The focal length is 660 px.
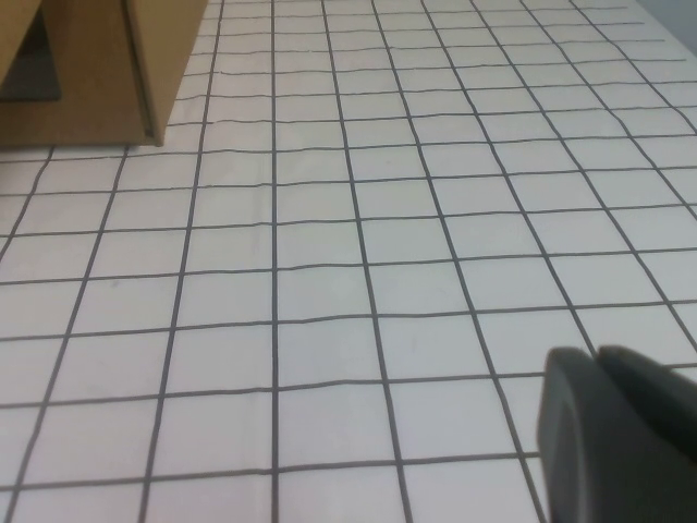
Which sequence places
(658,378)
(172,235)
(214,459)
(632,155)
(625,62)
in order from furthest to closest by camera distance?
1. (625,62)
2. (632,155)
3. (172,235)
4. (214,459)
5. (658,378)

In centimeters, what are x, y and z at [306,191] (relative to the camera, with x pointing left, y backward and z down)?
(2.0, -39.9, -4.7)

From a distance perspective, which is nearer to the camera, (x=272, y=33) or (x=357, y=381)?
(x=357, y=381)

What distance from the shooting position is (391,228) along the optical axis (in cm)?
37.2

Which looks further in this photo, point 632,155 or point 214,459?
point 632,155

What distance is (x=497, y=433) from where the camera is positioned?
0.270m

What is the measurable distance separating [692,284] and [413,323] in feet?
0.480

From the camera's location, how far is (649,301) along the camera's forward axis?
32.8 centimetres

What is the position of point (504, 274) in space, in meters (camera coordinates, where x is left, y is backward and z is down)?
(-0.086, -0.342, 0.003)

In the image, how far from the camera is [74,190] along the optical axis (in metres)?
0.400

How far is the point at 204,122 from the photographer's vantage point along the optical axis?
1.519ft

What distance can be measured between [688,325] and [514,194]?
0.405ft

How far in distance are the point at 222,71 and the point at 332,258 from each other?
248 millimetres

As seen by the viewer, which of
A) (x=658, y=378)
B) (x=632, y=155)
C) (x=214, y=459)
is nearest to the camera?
(x=658, y=378)

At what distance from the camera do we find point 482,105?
48.3cm

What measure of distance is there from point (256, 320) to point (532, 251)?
0.153 metres

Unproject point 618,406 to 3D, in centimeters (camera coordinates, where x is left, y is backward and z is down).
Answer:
(-3.8, -9.0, 1.9)

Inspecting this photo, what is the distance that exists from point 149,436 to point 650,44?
1.710 ft

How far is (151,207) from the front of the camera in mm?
387

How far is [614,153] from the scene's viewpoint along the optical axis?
433mm

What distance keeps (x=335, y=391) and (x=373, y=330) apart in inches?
1.58

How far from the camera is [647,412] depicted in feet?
0.293

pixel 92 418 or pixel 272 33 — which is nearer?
pixel 92 418
